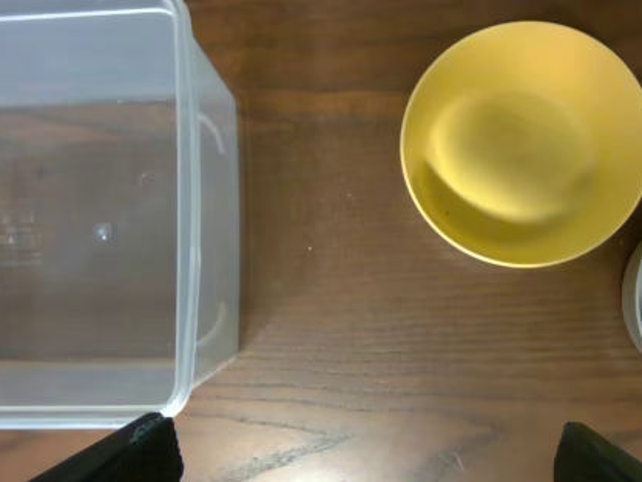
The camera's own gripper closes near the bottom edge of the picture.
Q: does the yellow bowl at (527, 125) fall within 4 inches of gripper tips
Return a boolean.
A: false
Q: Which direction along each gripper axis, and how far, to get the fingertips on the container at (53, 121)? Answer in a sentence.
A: 7.6 inches to the left, 1.2 inches up and 9.7 inches forward to get there.
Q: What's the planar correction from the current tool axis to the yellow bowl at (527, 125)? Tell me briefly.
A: Go 3.7 inches to the right and 1.2 inches up.
